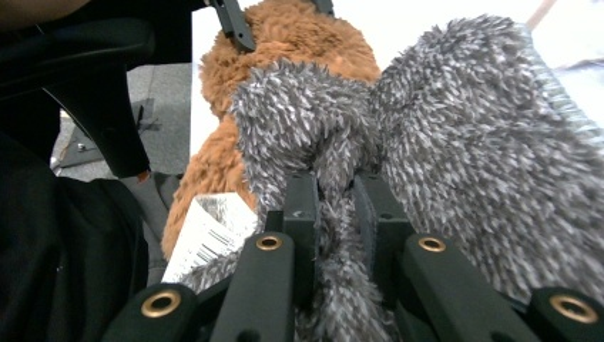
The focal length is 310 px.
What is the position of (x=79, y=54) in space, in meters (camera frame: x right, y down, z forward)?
(-0.262, -0.137, 0.361)

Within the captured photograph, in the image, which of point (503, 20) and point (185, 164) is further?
point (185, 164)

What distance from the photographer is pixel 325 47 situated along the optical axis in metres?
0.193

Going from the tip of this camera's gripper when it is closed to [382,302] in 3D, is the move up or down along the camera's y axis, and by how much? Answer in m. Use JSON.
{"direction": "down", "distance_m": 0.027}

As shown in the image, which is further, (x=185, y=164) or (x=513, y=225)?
(x=185, y=164)

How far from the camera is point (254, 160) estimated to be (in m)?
0.124

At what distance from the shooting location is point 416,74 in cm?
15.3

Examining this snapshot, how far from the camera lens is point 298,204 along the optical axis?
0.085 meters

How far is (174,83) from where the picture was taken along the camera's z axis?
4.993 ft

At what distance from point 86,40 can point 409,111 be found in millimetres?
407

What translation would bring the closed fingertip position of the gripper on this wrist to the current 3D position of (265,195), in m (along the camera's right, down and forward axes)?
(-0.022, 0.003, 0.001)

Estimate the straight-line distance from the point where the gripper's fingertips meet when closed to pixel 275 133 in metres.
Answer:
0.029

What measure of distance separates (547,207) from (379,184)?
4.6 centimetres

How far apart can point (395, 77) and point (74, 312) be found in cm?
29.5

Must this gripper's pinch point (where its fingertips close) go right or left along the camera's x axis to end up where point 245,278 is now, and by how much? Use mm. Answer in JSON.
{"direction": "left", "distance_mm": 20}

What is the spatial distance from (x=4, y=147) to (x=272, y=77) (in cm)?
32.2

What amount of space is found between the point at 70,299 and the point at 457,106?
1.010 ft

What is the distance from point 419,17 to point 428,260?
410mm

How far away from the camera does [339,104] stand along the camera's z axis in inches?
4.91

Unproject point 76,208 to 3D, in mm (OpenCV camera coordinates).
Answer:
(-231, 39, 315)

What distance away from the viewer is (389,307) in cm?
7.9

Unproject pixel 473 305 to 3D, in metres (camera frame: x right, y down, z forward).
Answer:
(0.030, 0.023, 0.053)

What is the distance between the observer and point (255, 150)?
123mm

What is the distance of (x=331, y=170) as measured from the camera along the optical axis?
0.370 feet

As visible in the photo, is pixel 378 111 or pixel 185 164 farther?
pixel 185 164

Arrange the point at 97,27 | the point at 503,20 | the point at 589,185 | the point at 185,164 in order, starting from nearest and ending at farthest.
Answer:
the point at 589,185
the point at 503,20
the point at 97,27
the point at 185,164

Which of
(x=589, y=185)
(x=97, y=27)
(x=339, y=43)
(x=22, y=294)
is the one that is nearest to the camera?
(x=589, y=185)
